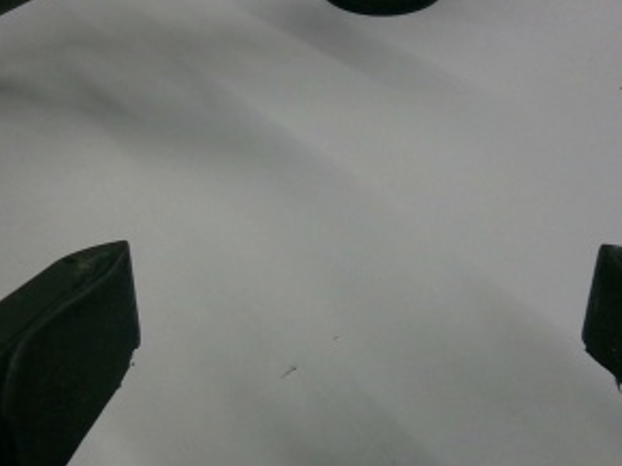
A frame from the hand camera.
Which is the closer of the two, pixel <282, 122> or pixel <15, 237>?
Pixel <15, 237>
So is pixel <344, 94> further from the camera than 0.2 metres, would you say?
Yes
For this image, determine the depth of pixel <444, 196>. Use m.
0.193 metres
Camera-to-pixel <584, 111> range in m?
0.220 metres
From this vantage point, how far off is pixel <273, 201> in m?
0.197 metres
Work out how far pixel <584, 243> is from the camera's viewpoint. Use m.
0.175 metres
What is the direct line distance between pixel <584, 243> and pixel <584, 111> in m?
0.082 metres
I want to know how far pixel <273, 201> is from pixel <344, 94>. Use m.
0.078 metres
